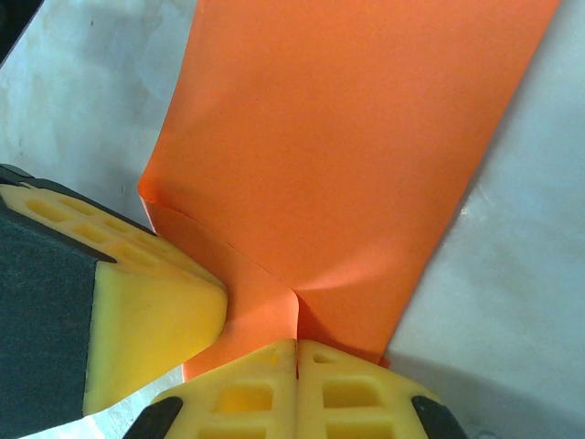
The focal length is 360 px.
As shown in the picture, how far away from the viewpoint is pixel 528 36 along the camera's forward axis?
0.07 m

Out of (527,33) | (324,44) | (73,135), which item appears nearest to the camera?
(527,33)

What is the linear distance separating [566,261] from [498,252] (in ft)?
0.04

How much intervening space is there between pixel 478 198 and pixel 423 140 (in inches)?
0.67

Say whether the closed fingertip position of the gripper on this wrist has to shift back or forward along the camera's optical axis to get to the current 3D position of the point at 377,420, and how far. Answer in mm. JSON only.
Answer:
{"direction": "back", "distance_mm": 35}

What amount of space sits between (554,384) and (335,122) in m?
0.07

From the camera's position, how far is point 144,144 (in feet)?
0.43

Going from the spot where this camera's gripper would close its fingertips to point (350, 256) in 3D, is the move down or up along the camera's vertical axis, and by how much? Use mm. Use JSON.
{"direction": "up", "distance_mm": 27}

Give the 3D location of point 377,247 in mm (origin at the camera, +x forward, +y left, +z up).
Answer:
(85, -20, -6)

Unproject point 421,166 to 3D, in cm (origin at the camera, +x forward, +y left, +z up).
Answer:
(7.9, -2.8, 1.2)

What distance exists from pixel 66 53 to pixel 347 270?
0.16 meters

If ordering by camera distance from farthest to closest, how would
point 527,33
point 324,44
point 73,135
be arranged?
point 73,135
point 324,44
point 527,33

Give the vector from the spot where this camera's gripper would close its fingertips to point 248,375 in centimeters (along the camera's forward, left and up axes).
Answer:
(-2.2, 1.0, 0.5)

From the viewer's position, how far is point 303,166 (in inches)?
3.75

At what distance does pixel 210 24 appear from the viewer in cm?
11.3

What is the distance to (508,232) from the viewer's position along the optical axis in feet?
0.23

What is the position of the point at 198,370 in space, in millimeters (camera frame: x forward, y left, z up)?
(114, 30, -47)

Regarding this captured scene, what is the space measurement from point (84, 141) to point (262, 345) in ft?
0.39

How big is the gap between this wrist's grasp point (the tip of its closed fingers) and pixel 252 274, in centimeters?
2.6

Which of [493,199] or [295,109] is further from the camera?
[295,109]

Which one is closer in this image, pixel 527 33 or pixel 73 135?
pixel 527 33

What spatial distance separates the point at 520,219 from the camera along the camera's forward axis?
6.9cm

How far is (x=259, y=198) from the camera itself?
0.337ft

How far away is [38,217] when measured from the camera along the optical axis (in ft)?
0.27

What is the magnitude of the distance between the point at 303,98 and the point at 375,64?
2.0 cm

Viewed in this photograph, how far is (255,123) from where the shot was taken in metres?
0.10

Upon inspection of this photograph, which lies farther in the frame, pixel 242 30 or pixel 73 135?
pixel 73 135
